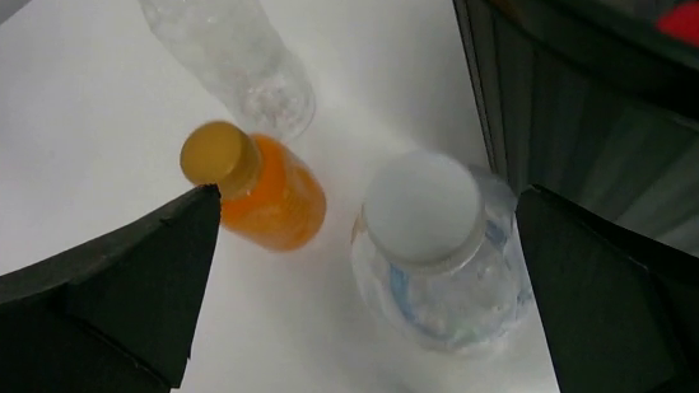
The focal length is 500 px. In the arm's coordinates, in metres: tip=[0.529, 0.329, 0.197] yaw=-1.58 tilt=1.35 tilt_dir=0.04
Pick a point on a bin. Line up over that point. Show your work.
Bin: at (597, 157)
Where the gripper would land: (434, 302)
Gap right in the image ≈ 0.066 m
Gap up in the image ≈ 0.007 m
Image right, in the arm's axes = (cos(yaw), sin(yaw)) = (cos(-1.58), sin(-1.58)) = (-0.009, -1.000)
Image up, in the arm's axes = (-sin(yaw), cos(yaw)) = (1.000, -0.009)
Move = gap right × image right + gap up × image up = 0.066 × (-0.009, -1.000) + 0.007 × (1.000, -0.009) = (0.006, -0.066) m
Goal = tip + move = (0.529, 0.329) + (0.006, -0.066) = (0.535, 0.263) m
Distance to move = √(0.006² + (-0.066)²) = 0.066 m
Lined up to begin with (within 0.02 m)? 0.066 ≥ 0.02, so no
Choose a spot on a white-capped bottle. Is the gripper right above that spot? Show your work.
White-capped bottle: at (429, 239)
Where the gripper would land: (434, 302)
Gap right in the image ≈ 0.018 m
Gap up in the image ≈ -0.018 m (measured parallel to the ground, though from here the point appears above the landing spot)
Image right, in the arm's axes = (cos(yaw), sin(yaw)) = (cos(-1.58), sin(-1.58)) = (-0.009, -1.000)
Image up, in the arm's axes = (-sin(yaw), cos(yaw)) = (1.000, -0.009)
Move = gap right × image right + gap up × image up = 0.018 × (-0.009, -1.000) + (-0.018) × (1.000, -0.009) = (-0.018, -0.018) m
Goal = tip + move = (0.529, 0.329) + (-0.018, -0.018) = (0.511, 0.311) m
Distance to move = √((-0.018)² + (-0.018)²) = 0.025 m
Lined up (within 0.02 m)? 0.025 ≥ 0.02, so no
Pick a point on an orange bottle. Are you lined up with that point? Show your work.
Orange bottle: at (274, 195)
Where the gripper would land: (434, 302)
Gap right in the image ≈ -0.085 m
Gap up in the image ≈ 0.053 m
Image right, in the arm's axes = (cos(yaw), sin(yaw)) = (cos(-1.58), sin(-1.58)) = (-0.009, -1.000)
Image up, in the arm's axes = (-sin(yaw), cos(yaw)) = (1.000, -0.009)
Move = gap right × image right + gap up × image up = -0.085 × (-0.009, -1.000) + 0.053 × (1.000, -0.009) = (0.054, 0.085) m
Goal = tip + move = (0.529, 0.329) + (0.054, 0.085) = (0.583, 0.414) m
Distance to move = √(0.054² + 0.085²) = 0.101 m
Lined up (within 0.02 m)? 0.101 ≥ 0.02, so no
